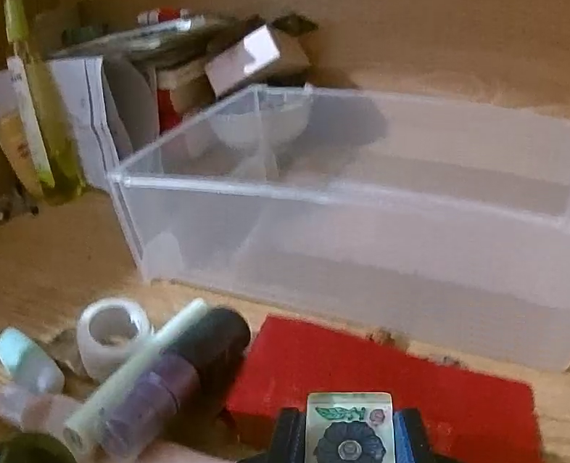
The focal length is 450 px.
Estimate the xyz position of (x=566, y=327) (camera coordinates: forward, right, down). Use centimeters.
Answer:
(16.0, 11.9, 3.7)

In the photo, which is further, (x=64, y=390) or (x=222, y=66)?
(x=222, y=66)

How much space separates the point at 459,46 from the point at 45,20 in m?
0.436

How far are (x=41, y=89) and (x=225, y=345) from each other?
33.0 cm

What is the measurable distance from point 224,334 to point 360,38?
1.047 feet

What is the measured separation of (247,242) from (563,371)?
0.166 metres

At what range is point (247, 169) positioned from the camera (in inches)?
13.90

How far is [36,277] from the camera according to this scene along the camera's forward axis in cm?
31.0

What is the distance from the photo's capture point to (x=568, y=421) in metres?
0.150

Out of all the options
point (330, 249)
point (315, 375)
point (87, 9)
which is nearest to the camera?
point (315, 375)

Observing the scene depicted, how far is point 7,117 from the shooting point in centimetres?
38.4

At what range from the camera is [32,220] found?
1.317 ft

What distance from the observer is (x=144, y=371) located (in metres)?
0.171

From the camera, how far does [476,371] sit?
0.603 ft

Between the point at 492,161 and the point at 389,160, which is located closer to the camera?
the point at 492,161

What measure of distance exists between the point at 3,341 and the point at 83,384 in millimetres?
72

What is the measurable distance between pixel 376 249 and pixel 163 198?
0.367ft

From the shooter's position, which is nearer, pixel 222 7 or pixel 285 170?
pixel 285 170

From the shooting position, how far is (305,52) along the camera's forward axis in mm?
424

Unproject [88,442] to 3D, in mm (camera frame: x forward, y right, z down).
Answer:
(140, -75, 73)

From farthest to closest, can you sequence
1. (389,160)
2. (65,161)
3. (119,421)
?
(65,161) → (389,160) → (119,421)

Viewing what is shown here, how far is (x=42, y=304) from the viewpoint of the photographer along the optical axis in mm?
279

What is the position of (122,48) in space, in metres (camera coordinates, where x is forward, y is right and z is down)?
(0.345, -0.141, -0.160)
